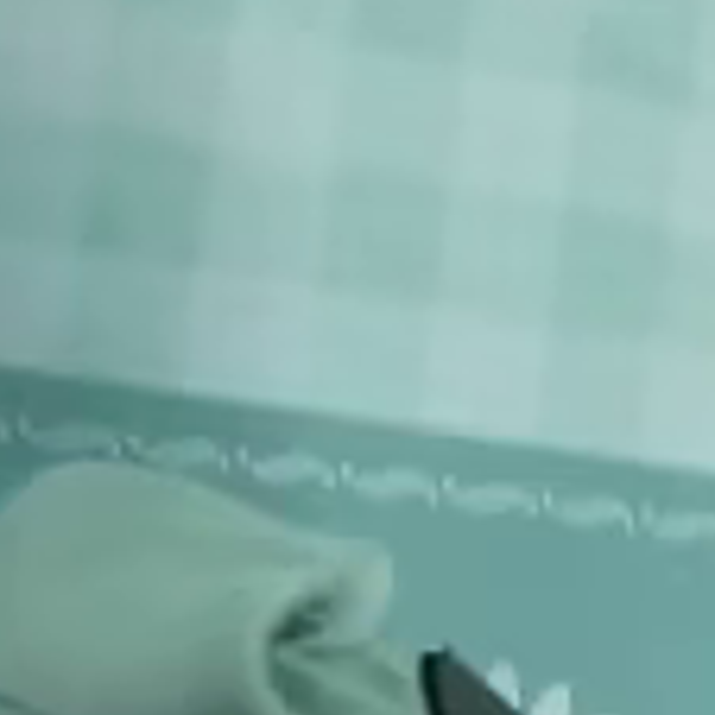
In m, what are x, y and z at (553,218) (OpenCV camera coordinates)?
(0.069, -0.049, 0.512)

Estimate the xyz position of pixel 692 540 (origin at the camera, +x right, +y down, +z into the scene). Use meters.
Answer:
(0.119, 0.065, 0.511)

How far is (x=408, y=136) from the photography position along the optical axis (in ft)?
1.662

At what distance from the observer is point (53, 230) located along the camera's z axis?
486 millimetres

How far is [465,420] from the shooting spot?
0.502m

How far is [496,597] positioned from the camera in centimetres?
49.8

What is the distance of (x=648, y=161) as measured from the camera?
0.519 metres

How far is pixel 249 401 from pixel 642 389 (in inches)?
5.48

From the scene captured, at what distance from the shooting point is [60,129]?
0.489 m

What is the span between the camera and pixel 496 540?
0.500 meters

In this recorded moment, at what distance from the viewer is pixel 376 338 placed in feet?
1.637

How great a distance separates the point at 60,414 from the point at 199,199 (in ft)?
0.282

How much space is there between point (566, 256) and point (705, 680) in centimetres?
15.8

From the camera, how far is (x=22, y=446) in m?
0.478

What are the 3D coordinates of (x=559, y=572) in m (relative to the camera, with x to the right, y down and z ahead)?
(0.071, 0.075, 0.502)

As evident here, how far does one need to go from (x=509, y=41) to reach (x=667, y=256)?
0.310ft

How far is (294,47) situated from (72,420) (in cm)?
14.8

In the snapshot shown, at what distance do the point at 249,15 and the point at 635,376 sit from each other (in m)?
0.183
